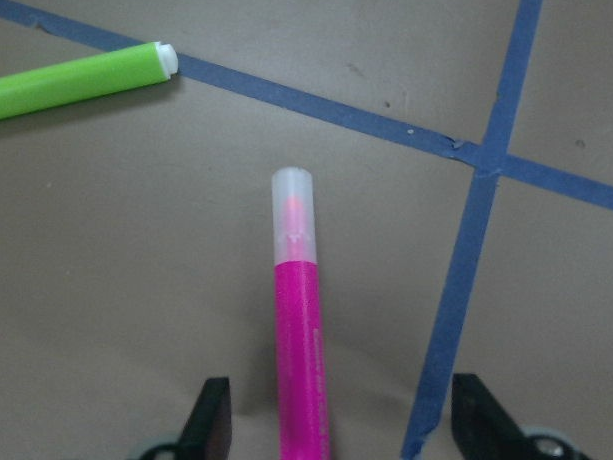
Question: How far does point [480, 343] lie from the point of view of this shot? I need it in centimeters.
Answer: around 16.6 cm

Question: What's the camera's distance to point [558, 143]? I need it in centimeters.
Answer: around 18.8 cm

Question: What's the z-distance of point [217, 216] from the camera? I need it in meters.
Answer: around 0.180 m

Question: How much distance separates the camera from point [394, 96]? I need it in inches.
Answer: around 7.7 in

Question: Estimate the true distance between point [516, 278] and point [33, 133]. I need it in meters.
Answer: around 0.200 m

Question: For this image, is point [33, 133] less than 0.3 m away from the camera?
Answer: yes

